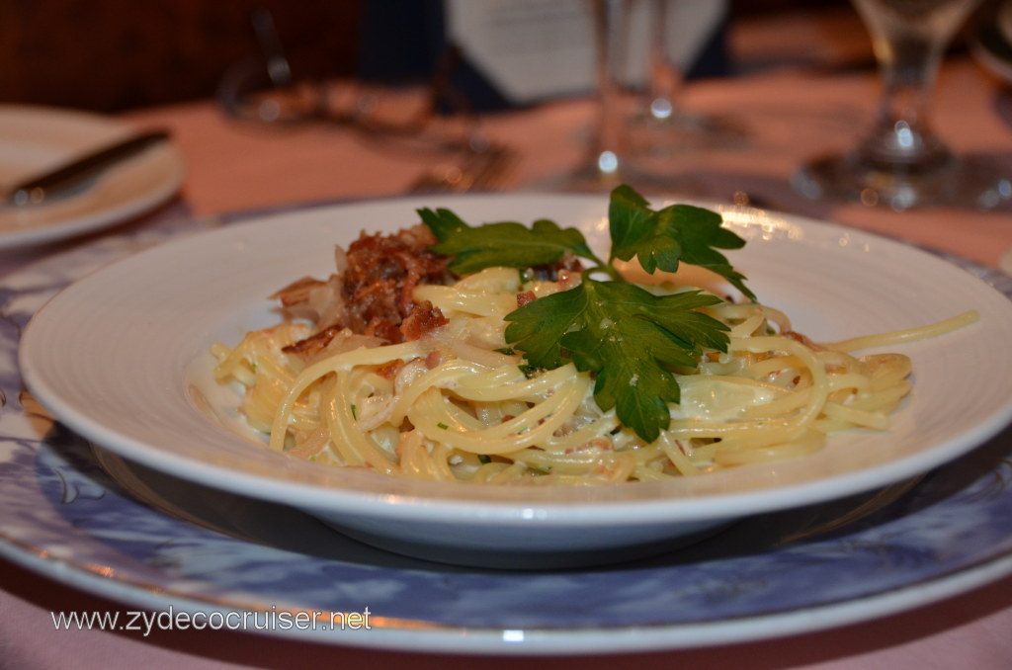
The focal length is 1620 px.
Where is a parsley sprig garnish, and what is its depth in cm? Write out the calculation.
Position in the image: (614, 303)
Endpoints: (419, 212), (725, 346)
Span in pixels = sqrt((725 - 419)^2 + (346 - 212)^2) = 334 px
Physical span: about 7.6 cm
Distance from the camera = focal length * physical span / span in pixels = 1620 * 7.6 / 334 = 36.9 cm
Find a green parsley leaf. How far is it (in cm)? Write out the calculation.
Position in the image: (620, 343)
Endpoints: (506, 319), (724, 349)
Span in pixels = sqrt((724 - 506)^2 + (349 - 319)^2) = 220 px
Physical span: about 5.0 cm
Distance from the camera = focal length * physical span / span in pixels = 1620 * 5.0 / 220 = 36.8 cm
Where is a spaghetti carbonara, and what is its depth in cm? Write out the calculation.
Position in the image: (535, 412)
Endpoints: (218, 370), (898, 400)
Span in pixels = sqrt((898 - 218)^2 + (400 - 370)^2) = 681 px
Physical span: about 16.1 cm
Distance from the camera = focal length * physical span / span in pixels = 1620 * 16.1 / 681 = 38.3 cm
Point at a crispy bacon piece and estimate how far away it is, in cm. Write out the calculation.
Position in the image: (371, 290)
Endpoints: (288, 348), (448, 259)
Span in pixels = sqrt((448 - 288)^2 + (348 - 259)^2) = 183 px
Physical span: about 4.7 cm
Distance from the camera = focal length * physical span / span in pixels = 1620 * 4.7 / 183 = 41.6 cm
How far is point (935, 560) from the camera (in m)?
0.308
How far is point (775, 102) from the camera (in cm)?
75.5
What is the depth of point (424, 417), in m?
0.378
